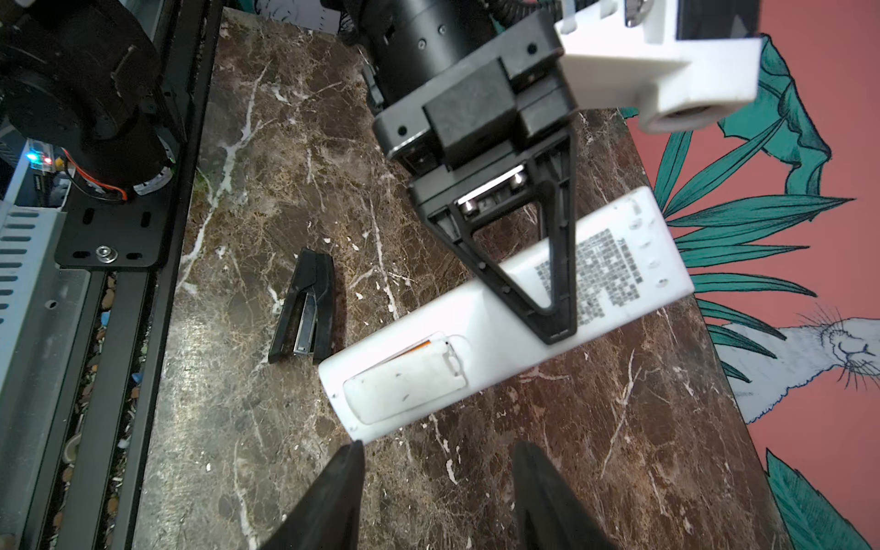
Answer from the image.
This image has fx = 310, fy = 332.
Should the hand be moved left or right to match up with the remote control at pixel (480, 333)?
Answer:
Right
What's the remaining forward stroke to the remote control at pixel (480, 333) in cm?
Answer:
Approx. 6 cm
